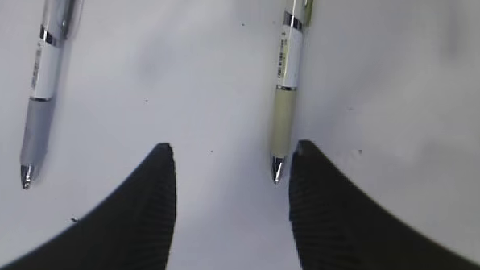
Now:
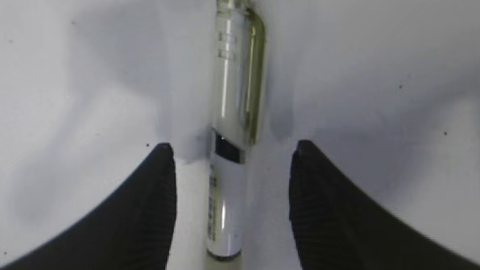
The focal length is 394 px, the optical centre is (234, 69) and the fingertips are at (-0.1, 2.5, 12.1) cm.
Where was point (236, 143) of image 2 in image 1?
[300, 19]
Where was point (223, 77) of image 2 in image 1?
out of view
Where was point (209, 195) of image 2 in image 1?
[280, 52]
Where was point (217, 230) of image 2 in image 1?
[285, 71]
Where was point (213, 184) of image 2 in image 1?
[284, 44]
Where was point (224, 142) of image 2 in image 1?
[293, 17]
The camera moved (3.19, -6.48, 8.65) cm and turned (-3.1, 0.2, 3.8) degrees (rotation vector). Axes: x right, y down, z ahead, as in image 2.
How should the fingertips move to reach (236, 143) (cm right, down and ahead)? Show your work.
In image 1: (300, 19)
Lens distortion: small
Corrected for the turn = (300, 19) rotated by (3.1, -0.2, -3.8) degrees = (295, -7)
Disparity in y = -7 − 143 = -150 px
Pixels from centre = -7 − 69 = -76 px
Depth = (focal length × move down − pixels from centre × move ahead) / disparity = (394 × (-6.48) − (-76) × 8.65) / (-150) = (-2553.12 − (-657.4)) / (-150) = -1895.72 / (-150) = 12.6 cm
Right of the camera = (x − centre x) × depth / focal length = (236 − 234) × 12.6 / 394 = 0.1 cm
Down from the camera = (y − centre y) × depth / focal length = (143 − 69) × 12.6 / 394 = 2.4 cm
Offset = (right, down, depth) − fingertips = (0.1, 2.4, 12.6) − (-0.1, 2.5, 12.1) = (0.2, -0.1, 0.5) cm
Between the fingers? maybe
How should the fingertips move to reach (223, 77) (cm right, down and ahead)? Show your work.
In image 1: out of view, so can't triangulate
Estimated depth ≈ 12.6 cm
Right of the camera = (x − centre x) × depth / focal length = (223 − 234) × 12.6 / 394 = -0.4 cm
Down from the camera = (y − centre y) × depth / focal length = (77 − 69) × 12.6 / 394 = 0.3 cm
Offset = (right, down, depth) − fingertips = (-0.4, 0.3, 12.6) − (-0.1, 2.5, 12.1) = (-0.3, -2.2, 0.5) cm
Between the fingers? no
